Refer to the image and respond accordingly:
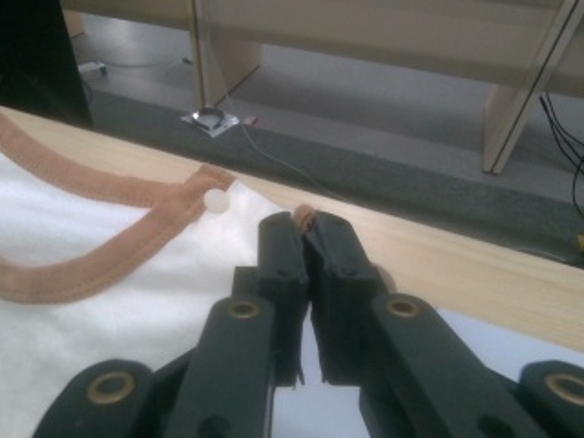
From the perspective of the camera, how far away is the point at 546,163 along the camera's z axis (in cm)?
160.6

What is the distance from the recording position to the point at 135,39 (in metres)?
2.361

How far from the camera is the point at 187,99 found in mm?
1845

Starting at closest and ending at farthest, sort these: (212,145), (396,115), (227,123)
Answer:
1. (212,145)
2. (227,123)
3. (396,115)

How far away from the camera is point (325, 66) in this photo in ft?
7.195

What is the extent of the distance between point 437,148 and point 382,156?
24.2 cm

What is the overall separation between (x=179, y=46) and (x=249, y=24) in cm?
99.8

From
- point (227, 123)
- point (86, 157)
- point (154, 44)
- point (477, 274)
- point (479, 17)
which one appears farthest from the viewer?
point (154, 44)

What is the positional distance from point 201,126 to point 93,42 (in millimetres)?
1225

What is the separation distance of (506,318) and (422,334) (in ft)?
0.851

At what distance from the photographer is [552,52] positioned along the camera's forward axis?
4.007 ft

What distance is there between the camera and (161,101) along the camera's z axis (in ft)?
5.985

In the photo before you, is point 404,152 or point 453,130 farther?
point 453,130

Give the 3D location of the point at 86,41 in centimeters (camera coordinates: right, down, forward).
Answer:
(-124.8, -108.2, 232.0)

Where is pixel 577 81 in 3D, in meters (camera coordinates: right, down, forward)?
(0.859, -0.416, 1.249)

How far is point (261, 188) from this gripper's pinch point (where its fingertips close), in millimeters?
261

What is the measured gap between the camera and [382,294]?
75mm

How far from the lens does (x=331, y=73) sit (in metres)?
2.118

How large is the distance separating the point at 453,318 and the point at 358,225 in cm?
11.3

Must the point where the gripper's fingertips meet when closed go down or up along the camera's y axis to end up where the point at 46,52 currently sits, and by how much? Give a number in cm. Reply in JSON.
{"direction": "up", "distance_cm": 49.9}

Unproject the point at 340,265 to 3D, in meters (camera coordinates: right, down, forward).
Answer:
(0.010, 0.009, 0.081)

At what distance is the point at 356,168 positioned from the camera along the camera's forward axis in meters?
1.517

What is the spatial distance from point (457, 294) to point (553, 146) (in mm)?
1732

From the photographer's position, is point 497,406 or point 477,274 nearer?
point 497,406

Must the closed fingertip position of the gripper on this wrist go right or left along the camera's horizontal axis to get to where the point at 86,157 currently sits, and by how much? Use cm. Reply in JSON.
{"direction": "left", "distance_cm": 21.1}

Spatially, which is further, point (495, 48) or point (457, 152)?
point (457, 152)

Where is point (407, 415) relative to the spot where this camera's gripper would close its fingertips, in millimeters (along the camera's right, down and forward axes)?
(14, 20, -58)
